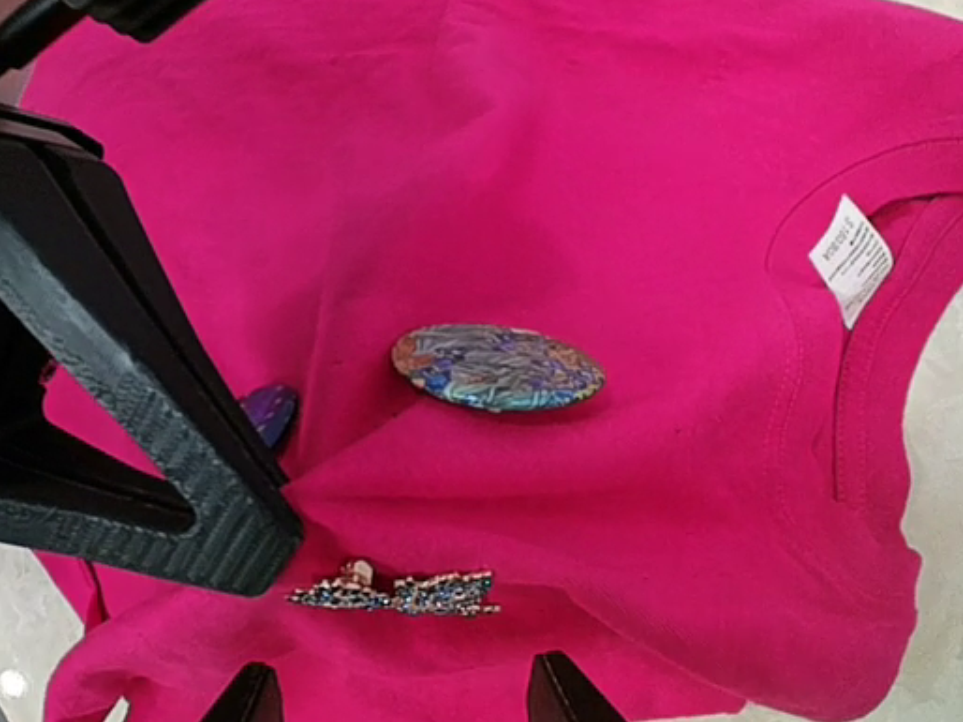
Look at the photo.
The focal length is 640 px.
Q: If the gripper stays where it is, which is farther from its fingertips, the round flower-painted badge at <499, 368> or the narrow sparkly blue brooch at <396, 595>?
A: The round flower-painted badge.
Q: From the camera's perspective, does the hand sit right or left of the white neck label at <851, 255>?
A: Left.
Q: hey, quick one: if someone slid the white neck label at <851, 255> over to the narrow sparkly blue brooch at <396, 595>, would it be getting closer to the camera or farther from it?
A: Closer.
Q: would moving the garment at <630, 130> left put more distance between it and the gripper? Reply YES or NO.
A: NO.
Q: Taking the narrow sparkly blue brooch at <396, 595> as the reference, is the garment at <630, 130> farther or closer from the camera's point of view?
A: Farther.
